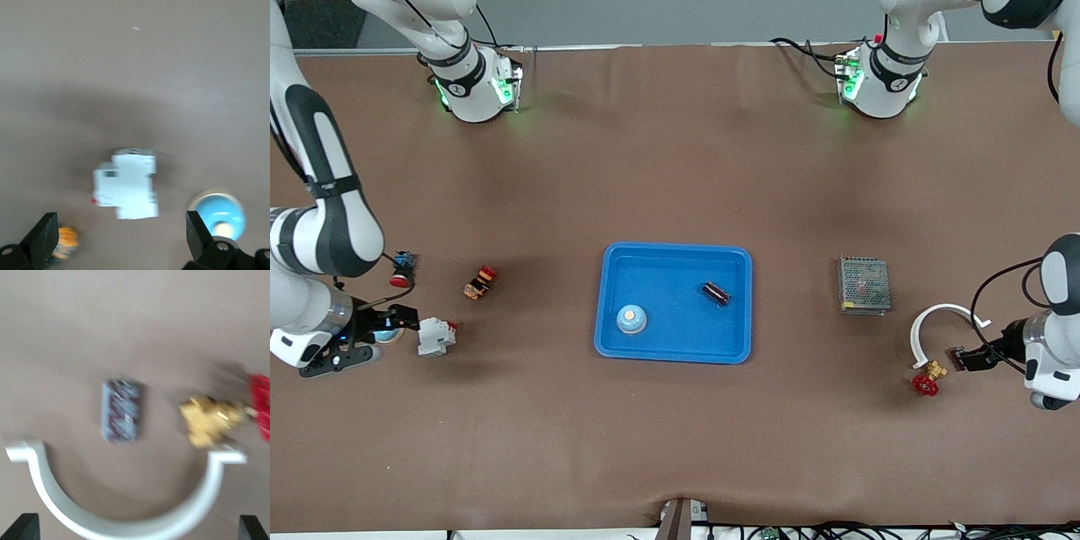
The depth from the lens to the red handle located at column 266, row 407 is 235 mm.
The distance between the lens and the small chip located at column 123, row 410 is 267 mm.
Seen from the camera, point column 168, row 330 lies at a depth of 270 mm.
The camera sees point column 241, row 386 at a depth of 271 mm.
